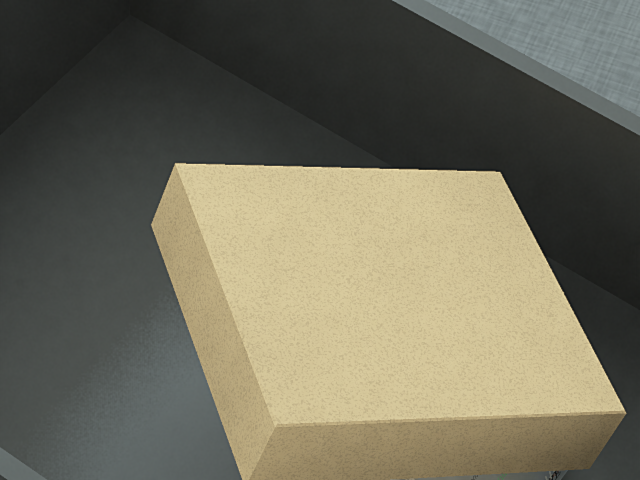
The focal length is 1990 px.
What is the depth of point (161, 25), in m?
1.040
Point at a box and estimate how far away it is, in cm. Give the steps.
Pixel: (379, 324)
Opposite edges: (186, 322), (578, 322)
Size in the image = 578 - 186 = 392 px
Physical size: about 16.3 cm
Distance = focal length * physical size / size in the image = 1990 * 16.3 / 392 = 82.7 cm
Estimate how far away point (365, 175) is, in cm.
84.8
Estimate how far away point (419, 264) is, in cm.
81.8
